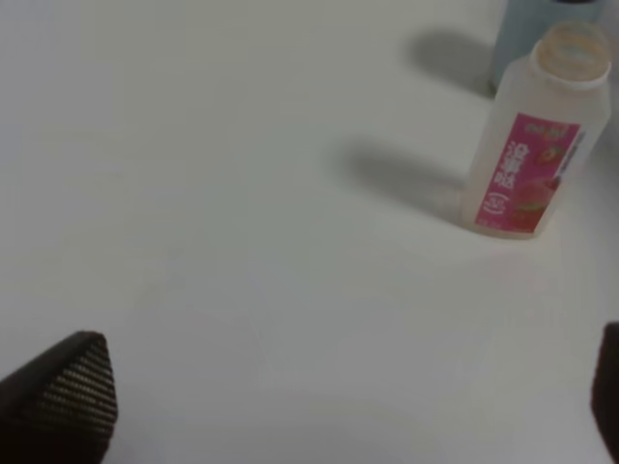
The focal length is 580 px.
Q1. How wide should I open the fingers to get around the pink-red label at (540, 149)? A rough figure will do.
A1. 4 centimetres.

